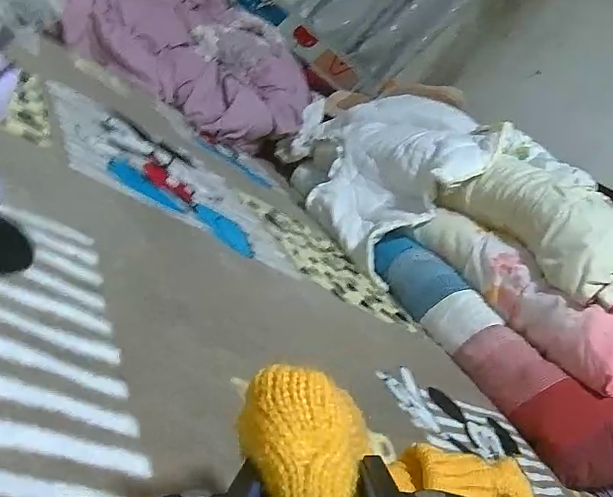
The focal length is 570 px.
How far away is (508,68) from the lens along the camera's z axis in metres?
1.887

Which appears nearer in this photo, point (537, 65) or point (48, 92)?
point (48, 92)

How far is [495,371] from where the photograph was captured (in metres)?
0.778

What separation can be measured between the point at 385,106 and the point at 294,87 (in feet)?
0.811

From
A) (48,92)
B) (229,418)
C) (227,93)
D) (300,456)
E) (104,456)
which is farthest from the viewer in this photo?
(227,93)

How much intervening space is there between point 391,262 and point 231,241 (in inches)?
18.04

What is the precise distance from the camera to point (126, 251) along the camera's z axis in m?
0.385

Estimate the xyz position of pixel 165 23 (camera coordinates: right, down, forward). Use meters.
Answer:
(-0.344, -0.568, 1.305)

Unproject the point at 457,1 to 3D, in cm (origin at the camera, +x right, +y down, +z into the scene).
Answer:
(51.4, -88.4, 181.0)

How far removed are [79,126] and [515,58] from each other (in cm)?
171.4

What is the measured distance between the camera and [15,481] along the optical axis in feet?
0.507

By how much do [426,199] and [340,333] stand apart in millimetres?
505

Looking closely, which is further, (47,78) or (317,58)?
(317,58)

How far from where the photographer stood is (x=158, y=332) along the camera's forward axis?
316mm

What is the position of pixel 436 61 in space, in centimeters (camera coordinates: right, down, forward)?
(47.1, -70.5, 198.9)

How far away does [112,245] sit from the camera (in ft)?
1.244

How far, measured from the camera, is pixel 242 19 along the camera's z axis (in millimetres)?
1442

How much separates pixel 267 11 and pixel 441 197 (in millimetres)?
926

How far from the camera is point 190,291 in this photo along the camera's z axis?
0.401 metres

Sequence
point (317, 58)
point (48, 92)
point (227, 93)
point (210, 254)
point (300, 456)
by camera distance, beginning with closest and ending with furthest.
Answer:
point (300, 456)
point (210, 254)
point (48, 92)
point (227, 93)
point (317, 58)

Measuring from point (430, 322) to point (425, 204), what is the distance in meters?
0.231

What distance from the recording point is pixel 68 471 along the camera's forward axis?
17.5 cm
